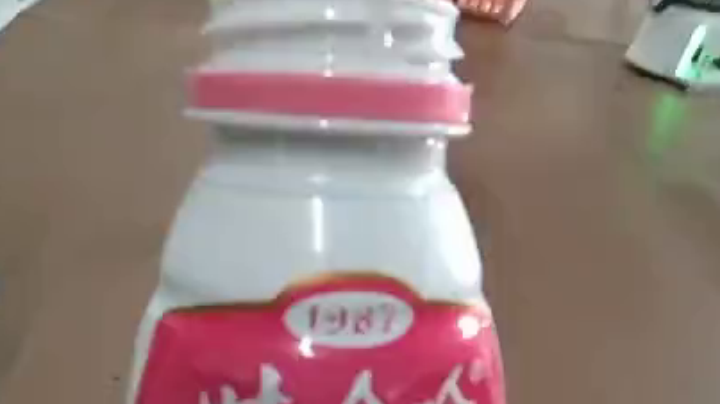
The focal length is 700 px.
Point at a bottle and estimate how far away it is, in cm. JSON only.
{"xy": [313, 397], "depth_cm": 7.8}
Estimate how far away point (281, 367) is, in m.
0.078
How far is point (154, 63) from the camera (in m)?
0.875
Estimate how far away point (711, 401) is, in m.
0.490
